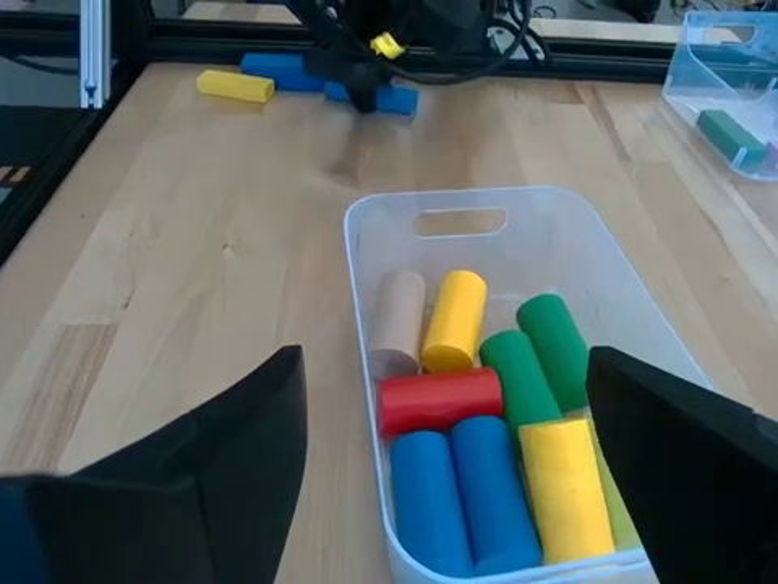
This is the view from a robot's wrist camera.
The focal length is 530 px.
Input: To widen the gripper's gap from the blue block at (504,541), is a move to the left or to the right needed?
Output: left
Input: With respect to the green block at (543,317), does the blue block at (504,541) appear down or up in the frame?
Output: down
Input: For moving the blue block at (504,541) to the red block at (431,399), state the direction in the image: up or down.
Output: up
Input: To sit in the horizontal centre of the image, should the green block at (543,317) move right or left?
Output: left
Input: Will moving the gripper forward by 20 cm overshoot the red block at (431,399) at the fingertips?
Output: yes
